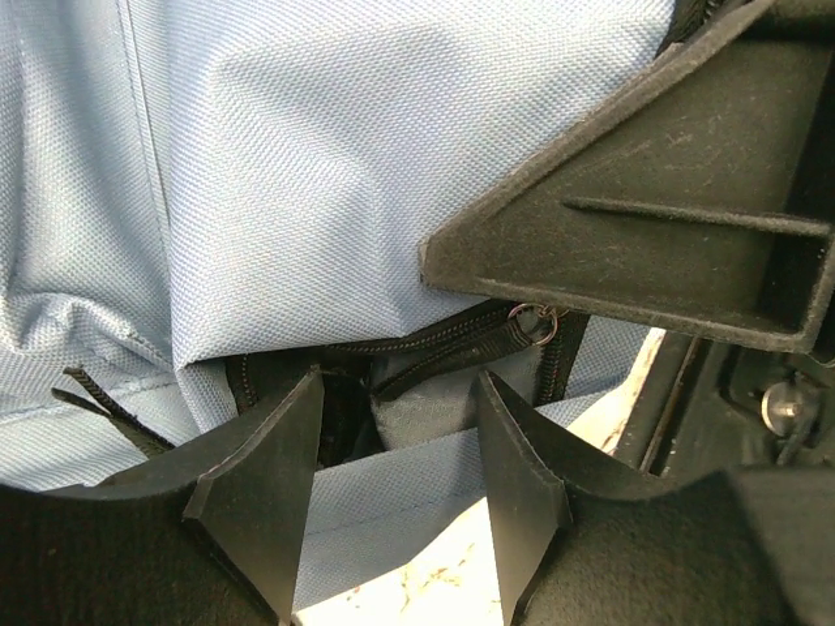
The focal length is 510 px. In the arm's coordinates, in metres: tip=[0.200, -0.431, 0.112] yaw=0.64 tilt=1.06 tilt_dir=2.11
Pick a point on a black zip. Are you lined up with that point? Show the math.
Black zip: at (431, 342)
Spot straight below the gripper: (398, 384)
Gap right in the picture ≈ 0.006 m
Gap up in the picture ≈ 0.010 m
Picture right, in the arm's axes = (cos(yaw), sin(yaw)) = (cos(0.64), sin(0.64)) = (0.802, 0.597)
Picture up, in the arm's axes = (-sin(yaw), cos(yaw)) = (-0.597, 0.802)
Move = gap right × picture right + gap up × picture up = 0.006 × (0.802, 0.597) + 0.010 × (-0.597, 0.802) = (-0.001, 0.012) m
Target = tip + move = (0.200, -0.431) + (-0.001, 0.012) = (0.199, -0.419) m
Length of the move = √((-0.001)² + 0.012²) = 0.012 m
Lined up (within 0.02 m)? 0.012 < 0.02, so yes
